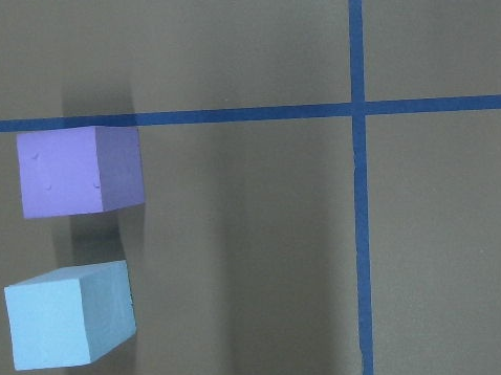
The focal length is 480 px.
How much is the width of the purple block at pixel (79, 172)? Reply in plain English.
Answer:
The physical width of the purple block at pixel (79, 172) comes out to 2.3 inches.
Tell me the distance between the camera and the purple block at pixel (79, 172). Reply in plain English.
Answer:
From the viewpoint of this photo, the purple block at pixel (79, 172) is 13.2 inches away.
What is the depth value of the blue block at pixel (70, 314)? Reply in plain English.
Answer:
Looking through the camera, the blue block at pixel (70, 314) is about 13.1 inches away.
